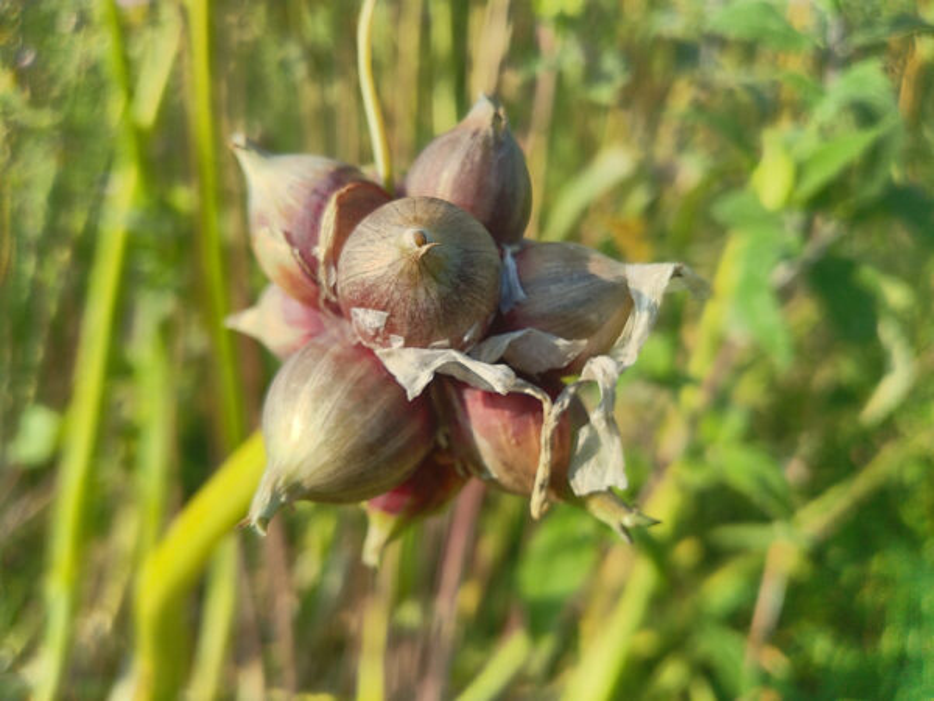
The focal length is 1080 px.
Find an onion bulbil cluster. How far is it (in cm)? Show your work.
Position in the image: (435, 335)
Edges: (238, 158), (649, 522)
Size in pixels = √((649 − 238)² + (522 − 158)²) = 549 px
Real size ≈ 6.8 cm
Depth = focal length × real size / size in pixels = 1080 × 6.8 / 549 = 13.4 cm
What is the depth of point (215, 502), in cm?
15.4
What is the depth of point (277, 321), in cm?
15.1
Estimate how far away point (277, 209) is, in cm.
14.2
